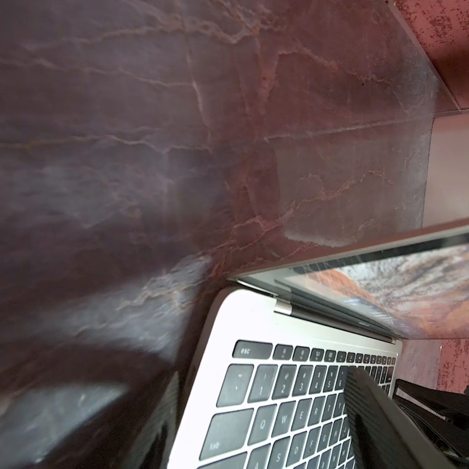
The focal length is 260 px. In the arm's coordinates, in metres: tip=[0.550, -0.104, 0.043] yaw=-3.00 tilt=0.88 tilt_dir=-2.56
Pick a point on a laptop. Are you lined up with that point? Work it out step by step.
Laptop: at (292, 321)
Going straight down, the gripper lands at: (232, 362)
Offset right in the picture ≈ 0.036 m
Offset up in the picture ≈ 0.005 m
Picture right, in the arm's axes = (cos(yaw), sin(yaw)) = (cos(-3.00), sin(-3.00)) = (-0.990, -0.141)
Picture up, in the arm's axes = (-sin(yaw), cos(yaw)) = (0.141, -0.990)
Move = offset right · picture right + offset up · picture up = 0.036 · (-0.990, -0.141) + 0.005 · (0.141, -0.990) = (-0.035, -0.010) m
New position = tip + move = (0.550, -0.104) + (-0.035, -0.010) = (0.515, -0.114) m
Distance to move = √((-0.035)² + (-0.010)²) = 0.036 m
Lined up (within 0.02 m)? 0.036 ≥ 0.02, so no
